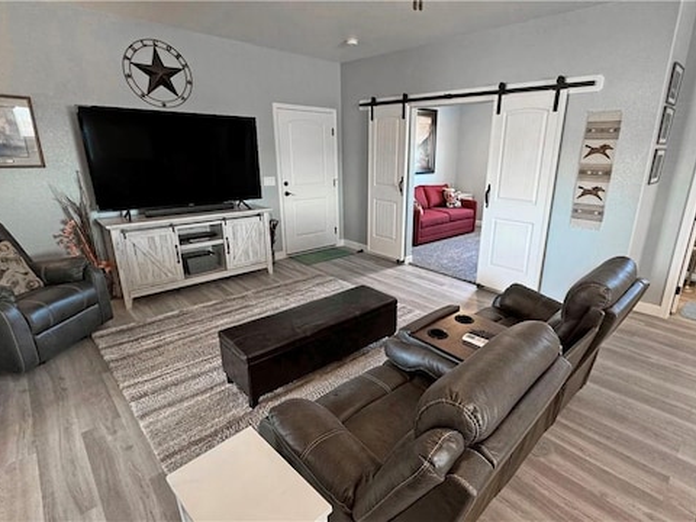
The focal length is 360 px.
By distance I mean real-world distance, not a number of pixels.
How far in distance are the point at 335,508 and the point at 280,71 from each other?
16.0 ft

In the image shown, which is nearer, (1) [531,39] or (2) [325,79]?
(1) [531,39]

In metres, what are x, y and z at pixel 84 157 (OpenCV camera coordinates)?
(-2.52, -1.01, 3.81)

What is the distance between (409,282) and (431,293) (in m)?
0.42

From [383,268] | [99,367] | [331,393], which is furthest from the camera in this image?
[383,268]

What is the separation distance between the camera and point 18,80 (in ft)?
11.2

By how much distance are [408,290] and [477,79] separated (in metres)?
2.39

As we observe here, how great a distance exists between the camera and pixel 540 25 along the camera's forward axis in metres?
3.17

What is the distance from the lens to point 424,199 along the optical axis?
21.2 feet

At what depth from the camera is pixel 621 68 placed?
2.77 m

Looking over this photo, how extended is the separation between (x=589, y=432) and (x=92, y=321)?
3.65 metres

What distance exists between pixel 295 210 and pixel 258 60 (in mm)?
1911

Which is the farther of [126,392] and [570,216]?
[570,216]

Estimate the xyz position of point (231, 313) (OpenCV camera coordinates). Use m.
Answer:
(-1.07, 0.50, 3.55)

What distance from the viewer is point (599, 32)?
2.84 meters

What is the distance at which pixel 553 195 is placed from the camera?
3.35 m

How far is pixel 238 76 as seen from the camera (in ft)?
14.7

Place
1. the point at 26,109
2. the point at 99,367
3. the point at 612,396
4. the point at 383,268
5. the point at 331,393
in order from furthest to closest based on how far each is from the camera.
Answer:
1. the point at 383,268
2. the point at 26,109
3. the point at 99,367
4. the point at 612,396
5. the point at 331,393

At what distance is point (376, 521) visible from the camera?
3.31 feet

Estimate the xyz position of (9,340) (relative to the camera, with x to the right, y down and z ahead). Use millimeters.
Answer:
(-2138, 505, 2560)

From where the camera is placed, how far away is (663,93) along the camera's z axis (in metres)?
2.61

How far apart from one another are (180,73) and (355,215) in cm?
280

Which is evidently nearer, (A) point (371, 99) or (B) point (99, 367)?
(B) point (99, 367)
